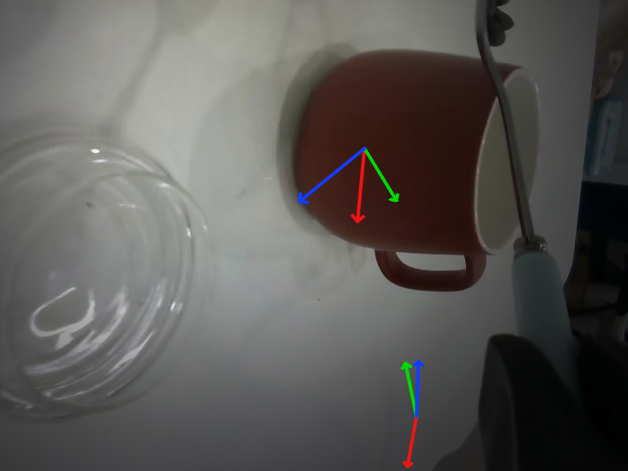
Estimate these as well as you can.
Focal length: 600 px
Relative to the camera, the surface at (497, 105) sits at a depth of 23.5 cm.
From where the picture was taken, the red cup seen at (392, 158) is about 24.0 cm away.
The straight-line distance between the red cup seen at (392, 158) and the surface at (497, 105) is 4.4 cm.
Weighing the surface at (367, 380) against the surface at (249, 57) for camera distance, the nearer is the surface at (249, 57).
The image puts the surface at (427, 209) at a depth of 23.9 cm.
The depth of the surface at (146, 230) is 21.8 cm.
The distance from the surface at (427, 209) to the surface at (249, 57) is 9.5 cm.
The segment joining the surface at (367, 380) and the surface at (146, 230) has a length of 21.4 cm.
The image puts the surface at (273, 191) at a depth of 27.3 cm.
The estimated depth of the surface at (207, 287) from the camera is 25.0 cm.
